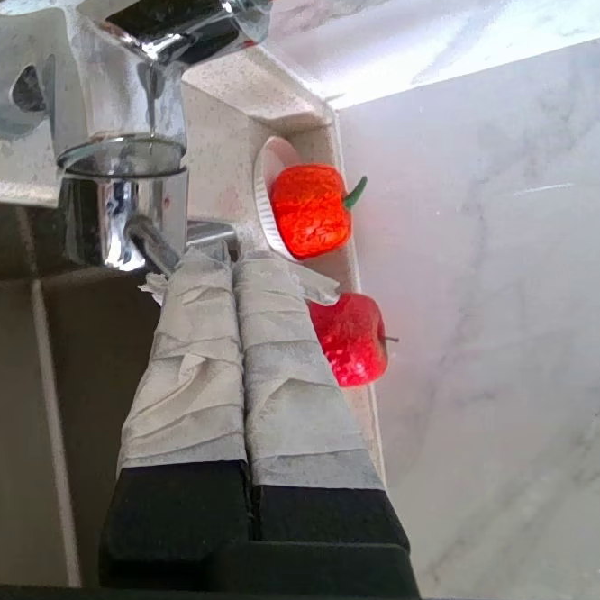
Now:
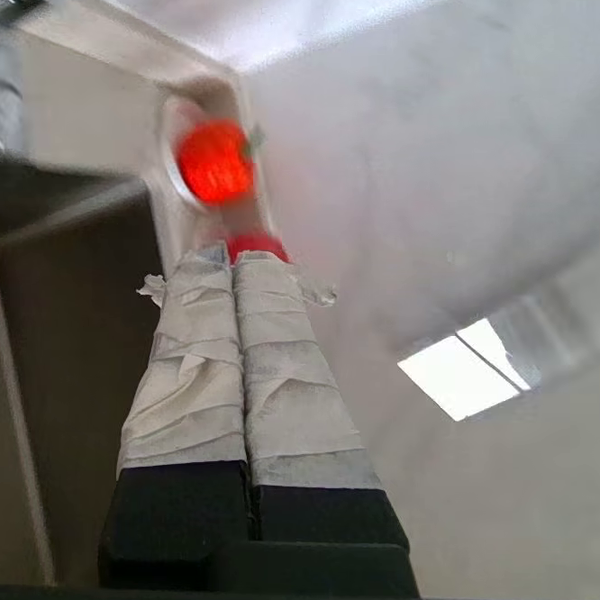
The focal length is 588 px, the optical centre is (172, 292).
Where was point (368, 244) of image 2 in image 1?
[474, 315]
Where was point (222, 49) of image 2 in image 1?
[330, 85]
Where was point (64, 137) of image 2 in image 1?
hidden
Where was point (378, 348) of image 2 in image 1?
[477, 431]
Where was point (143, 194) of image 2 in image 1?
[230, 241]
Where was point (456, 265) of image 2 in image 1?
[579, 349]
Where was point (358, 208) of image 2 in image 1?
[464, 273]
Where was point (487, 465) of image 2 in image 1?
out of view
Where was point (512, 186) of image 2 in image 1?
out of view
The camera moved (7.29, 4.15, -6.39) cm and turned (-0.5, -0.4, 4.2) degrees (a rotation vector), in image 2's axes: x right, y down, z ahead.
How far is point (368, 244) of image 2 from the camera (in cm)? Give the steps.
Same point in image 1: (474, 315)
Lens distortion: small
With the camera's turn undone = (474, 315) rotated by (0.5, 0.4, -4.2) degrees = (480, 288)
Shift in x = 480 - 368 = 112 px
Pixels from centre = 480 - 172 = 308 px
Depth = (focal length * move right - pixels from centre * move ahead) / shift = (588 * 7.29 - 308 * (-6.39)) / 112 = (4286.52 - (-1968.12)) / 112 = 6254.64 / 112 = 55.8 cm
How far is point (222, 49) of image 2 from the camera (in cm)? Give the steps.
Same point in image 1: (330, 85)
Lens distortion: small
With the camera's turn undone = (330, 85) rotated by (0.5, 0.4, -4.2) degrees = (319, 68)
Shift in x = 319 - 222 = 97 px
Pixels from centre = 319 - 172 = 147 px
Depth = (focal length * move right - pixels from centre * move ahead) / shift = (588 * 7.29 - 147 * (-6.39)) / 97 = (4286.52 - (-939.33)) / 97 = 5225.85 / 97 = 53.9 cm
